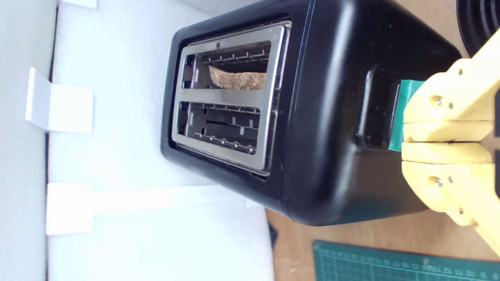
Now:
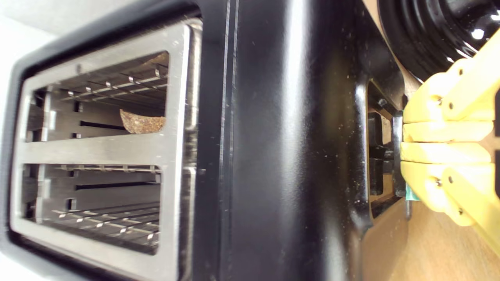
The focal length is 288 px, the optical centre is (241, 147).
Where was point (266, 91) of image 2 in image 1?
[318, 71]
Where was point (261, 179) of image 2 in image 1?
[308, 118]
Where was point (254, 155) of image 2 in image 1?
[307, 106]
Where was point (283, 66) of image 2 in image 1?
[329, 58]
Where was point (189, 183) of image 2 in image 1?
[274, 120]
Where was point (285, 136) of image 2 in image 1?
[324, 97]
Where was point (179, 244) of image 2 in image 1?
[266, 150]
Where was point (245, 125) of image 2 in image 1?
[305, 89]
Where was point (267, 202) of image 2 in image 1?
[309, 130]
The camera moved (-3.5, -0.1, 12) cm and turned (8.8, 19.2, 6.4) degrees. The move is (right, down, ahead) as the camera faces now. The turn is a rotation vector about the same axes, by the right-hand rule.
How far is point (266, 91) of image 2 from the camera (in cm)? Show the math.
Same point in image 1: (318, 71)
Lens distortion: small
With the camera's turn undone = (318, 71) rotated by (-8.8, -19.2, -6.4) degrees = (213, 116)
Shift in x = 213 - 266 = -53 px
Pixels from centre = 213 - 241 = -28 px
Depth = (focal length * move right - pixels from centre * move ahead) / shift = (288 * (-3.5) - (-28) * 12) / (-53) = (-1008 - (-336)) / (-53) = -672 / (-53) = 12.7 cm
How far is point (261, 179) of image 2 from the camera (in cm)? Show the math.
Same point in image 1: (308, 118)
Lens distortion: small
With the camera's turn undone = (308, 118) rotated by (-8.8, -19.2, -6.4) degrees = (209, 161)
Shift in x = 209 - 261 = -52 px
Pixels from centre = 209 - 241 = -32 px
Depth = (focal length * move right - pixels from centre * move ahead) / shift = (288 * (-3.5) - (-32) * 12) / (-52) = (-1008 - (-384)) / (-52) = -624 / (-52) = 12.0 cm
